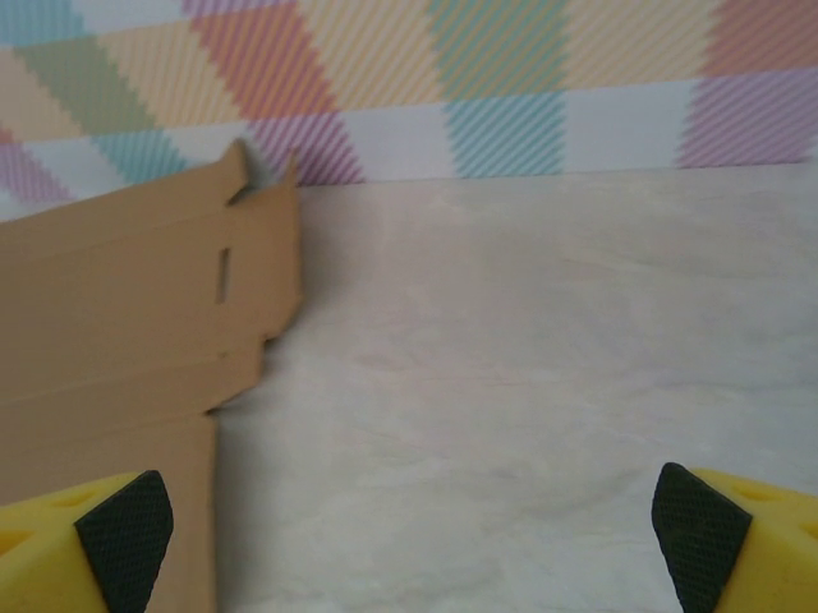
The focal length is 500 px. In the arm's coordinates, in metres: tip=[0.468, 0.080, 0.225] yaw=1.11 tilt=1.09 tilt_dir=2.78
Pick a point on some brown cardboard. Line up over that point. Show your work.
Brown cardboard: at (148, 290)
Spot straight below the gripper: (492, 604)
Gap right in the picture ≈ -0.282 m
Gap up in the picture ≈ 0.253 m
Picture right, in the arm's axes = (cos(yaw), sin(yaw)) = (cos(1.11), sin(1.11)) = (0.445, 0.896)
Picture up, in the arm's axes = (-sin(yaw), cos(yaw)) = (-0.896, 0.445)
Move = gap right · picture right + gap up · picture up = -0.282 · (0.445, 0.896) + 0.253 · (-0.896, 0.445) = (-0.352, -0.140) m
Goal = tip + move = (0.468, 0.080) + (-0.352, -0.140) = (0.116, -0.060) m
Length of the move = √((-0.352)² + (-0.140)²) = 0.379 m
Lined up already (within 0.02 m)? 0.379 ≥ 0.02, so no
